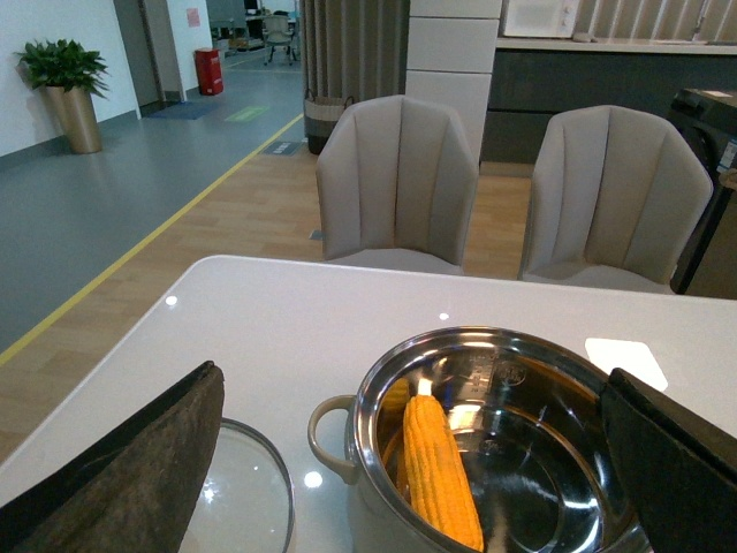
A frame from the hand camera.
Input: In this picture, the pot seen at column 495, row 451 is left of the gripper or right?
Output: Right.
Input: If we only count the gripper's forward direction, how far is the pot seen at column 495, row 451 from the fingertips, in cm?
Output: 22.9 centimetres.
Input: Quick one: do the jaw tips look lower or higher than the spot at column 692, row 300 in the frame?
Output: Lower.
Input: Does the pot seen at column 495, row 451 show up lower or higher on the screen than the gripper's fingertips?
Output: Lower.
